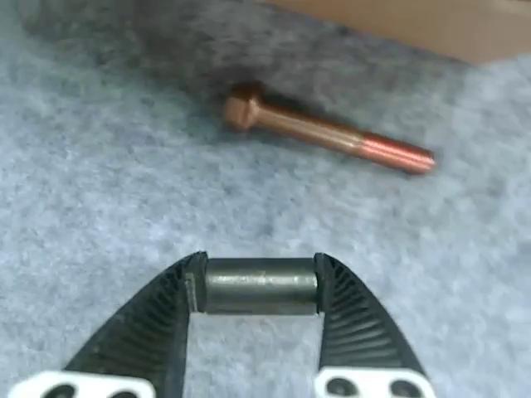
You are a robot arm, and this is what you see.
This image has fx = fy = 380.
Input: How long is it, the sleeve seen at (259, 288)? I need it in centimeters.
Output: 3.2 cm
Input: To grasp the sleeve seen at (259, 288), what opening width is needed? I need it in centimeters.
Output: 1.6 cm
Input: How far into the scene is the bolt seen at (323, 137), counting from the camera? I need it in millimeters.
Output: 127 mm
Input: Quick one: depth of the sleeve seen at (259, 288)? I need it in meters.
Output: 0.109 m
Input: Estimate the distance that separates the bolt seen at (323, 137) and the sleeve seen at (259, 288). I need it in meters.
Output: 0.054 m
